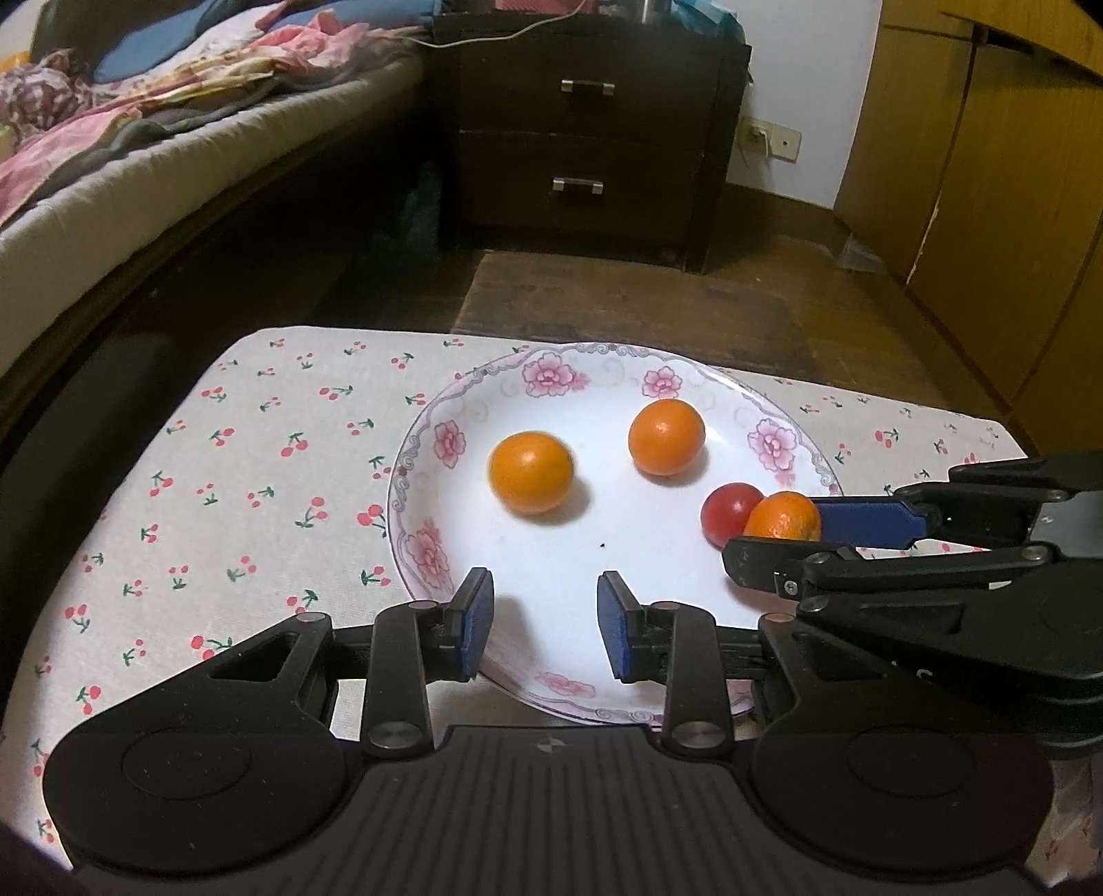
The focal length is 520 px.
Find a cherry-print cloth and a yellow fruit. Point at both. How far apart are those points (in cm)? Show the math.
Cherry-print cloth: pixel (250, 515), depth: about 20.4 cm
Yellow fruit: pixel (530, 468), depth: about 19.1 cm
Gap across the image: about 13.0 cm
Depth gap = 20.4 - 19.1 = 1.3 cm
Total distance = sqrt(gap across the image^2 + depth gap^2) = sqrt(13.0^2 + 1.3^2) = 13.1 cm
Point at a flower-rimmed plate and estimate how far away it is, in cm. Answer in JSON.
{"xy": [622, 521], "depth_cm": 21.4}
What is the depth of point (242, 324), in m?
0.362
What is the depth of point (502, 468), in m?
0.194
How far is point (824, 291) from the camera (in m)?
1.028
